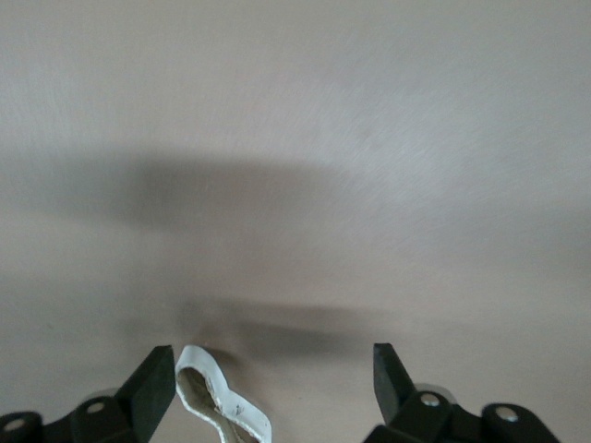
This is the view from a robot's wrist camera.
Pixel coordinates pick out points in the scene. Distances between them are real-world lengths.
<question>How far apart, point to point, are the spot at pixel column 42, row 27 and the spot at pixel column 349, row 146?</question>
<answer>Approximately 14.8 cm</answer>
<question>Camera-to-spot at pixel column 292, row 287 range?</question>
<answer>Approximately 18.0 cm</answer>
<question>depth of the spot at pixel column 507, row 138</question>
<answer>Approximately 17.1 cm</answer>
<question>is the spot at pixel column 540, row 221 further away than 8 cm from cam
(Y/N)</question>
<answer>Y</answer>
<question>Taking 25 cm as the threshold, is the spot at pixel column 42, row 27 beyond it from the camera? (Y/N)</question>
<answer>N</answer>
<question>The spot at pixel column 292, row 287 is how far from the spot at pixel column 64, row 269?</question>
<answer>Approximately 11.4 cm</answer>
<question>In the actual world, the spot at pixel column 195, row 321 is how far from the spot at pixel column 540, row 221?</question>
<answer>Approximately 18.1 cm</answer>
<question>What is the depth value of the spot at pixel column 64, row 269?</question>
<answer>Approximately 17.6 cm</answer>
